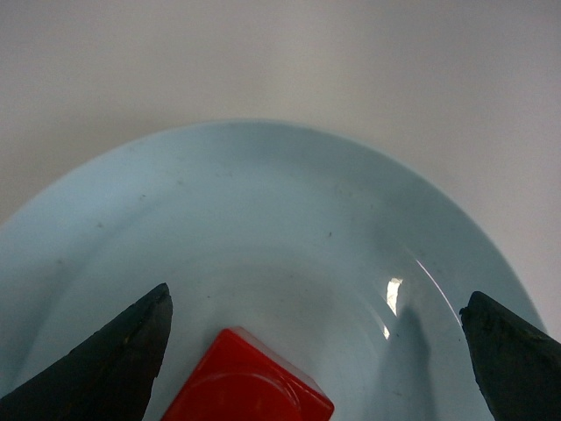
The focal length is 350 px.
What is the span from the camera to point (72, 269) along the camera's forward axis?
0.116 meters

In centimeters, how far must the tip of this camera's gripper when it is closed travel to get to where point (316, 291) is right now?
2.0

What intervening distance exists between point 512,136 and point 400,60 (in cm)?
5.9

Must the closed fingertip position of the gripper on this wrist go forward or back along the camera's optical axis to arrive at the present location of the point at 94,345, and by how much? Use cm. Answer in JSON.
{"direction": "back", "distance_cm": 2.9}

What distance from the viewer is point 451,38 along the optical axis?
0.166 meters

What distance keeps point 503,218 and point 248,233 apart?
0.098 metres

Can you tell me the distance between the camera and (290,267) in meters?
0.123

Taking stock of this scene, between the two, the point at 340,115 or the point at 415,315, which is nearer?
the point at 415,315

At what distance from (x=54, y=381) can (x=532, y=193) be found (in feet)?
0.545

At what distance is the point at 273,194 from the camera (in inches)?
5.09

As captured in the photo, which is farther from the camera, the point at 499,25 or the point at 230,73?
the point at 499,25

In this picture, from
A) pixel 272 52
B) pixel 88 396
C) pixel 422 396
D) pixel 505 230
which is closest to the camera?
pixel 88 396

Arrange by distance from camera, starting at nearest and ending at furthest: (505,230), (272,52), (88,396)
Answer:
1. (88,396)
2. (505,230)
3. (272,52)

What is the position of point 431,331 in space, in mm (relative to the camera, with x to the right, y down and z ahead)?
(48, 38, 117)

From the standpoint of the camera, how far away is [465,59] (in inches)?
6.39

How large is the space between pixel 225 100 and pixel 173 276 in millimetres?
75

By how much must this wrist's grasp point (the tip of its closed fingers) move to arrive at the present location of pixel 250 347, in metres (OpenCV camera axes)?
(-0.020, 0.015, 0.001)

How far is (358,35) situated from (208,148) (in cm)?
9.4

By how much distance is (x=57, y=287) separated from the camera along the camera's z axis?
0.114m

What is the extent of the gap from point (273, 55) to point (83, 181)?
0.310ft

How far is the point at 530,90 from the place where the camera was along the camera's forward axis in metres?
0.159

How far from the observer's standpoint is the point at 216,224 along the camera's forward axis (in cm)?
12.5

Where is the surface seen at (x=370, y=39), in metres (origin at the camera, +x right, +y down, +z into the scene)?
(0.039, -0.083, 0.162)

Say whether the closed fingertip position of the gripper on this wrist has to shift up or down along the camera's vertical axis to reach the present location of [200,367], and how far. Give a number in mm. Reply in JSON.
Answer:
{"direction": "down", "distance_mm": 19}

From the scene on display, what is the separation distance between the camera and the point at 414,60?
0.525 feet

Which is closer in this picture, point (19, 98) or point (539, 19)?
point (19, 98)

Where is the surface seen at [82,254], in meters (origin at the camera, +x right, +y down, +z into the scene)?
(-0.069, 0.012, 0.118)
